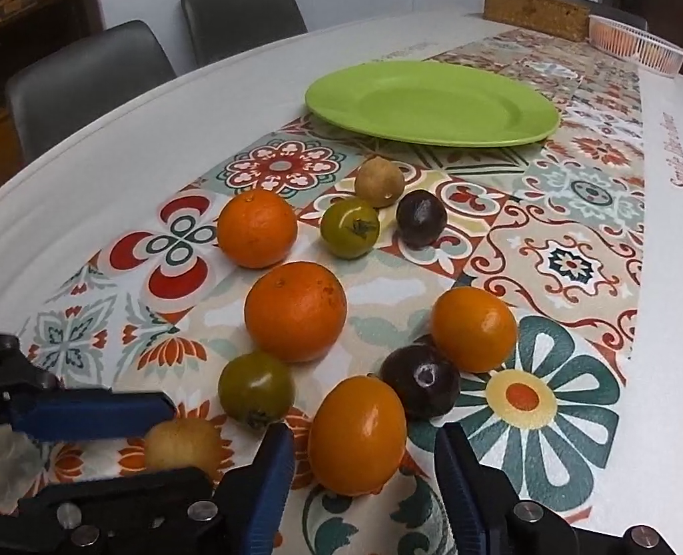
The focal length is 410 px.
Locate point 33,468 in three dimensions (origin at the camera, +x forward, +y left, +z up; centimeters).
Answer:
(13.0, 13.9, -7.9)

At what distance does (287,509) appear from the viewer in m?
0.121

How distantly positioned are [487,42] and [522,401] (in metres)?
0.682

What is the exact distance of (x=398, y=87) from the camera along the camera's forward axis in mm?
379

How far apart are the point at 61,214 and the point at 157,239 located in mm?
131

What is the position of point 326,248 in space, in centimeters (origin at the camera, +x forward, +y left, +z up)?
(21.3, 0.8, 1.5)

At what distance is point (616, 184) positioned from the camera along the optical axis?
0.257 meters

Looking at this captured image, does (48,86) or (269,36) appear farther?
(269,36)

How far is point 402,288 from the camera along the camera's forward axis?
0.622 ft

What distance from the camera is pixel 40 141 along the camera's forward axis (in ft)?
2.143

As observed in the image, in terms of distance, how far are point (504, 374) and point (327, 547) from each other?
0.311 feet

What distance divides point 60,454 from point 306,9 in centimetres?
150.1

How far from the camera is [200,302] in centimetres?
19.3

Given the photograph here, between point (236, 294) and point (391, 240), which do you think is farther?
point (391, 240)

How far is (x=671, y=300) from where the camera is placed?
0.569 feet

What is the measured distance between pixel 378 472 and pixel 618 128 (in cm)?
42.3

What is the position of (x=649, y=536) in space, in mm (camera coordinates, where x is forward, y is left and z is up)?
(53, -62, -50)

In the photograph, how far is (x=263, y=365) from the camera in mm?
136

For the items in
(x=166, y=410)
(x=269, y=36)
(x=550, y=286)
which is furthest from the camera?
(x=269, y=36)

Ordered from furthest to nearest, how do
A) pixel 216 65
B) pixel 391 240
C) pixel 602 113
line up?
pixel 216 65 > pixel 602 113 > pixel 391 240

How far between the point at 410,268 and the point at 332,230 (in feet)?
0.138

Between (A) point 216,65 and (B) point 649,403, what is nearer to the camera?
(B) point 649,403

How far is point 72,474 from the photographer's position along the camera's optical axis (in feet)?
0.419
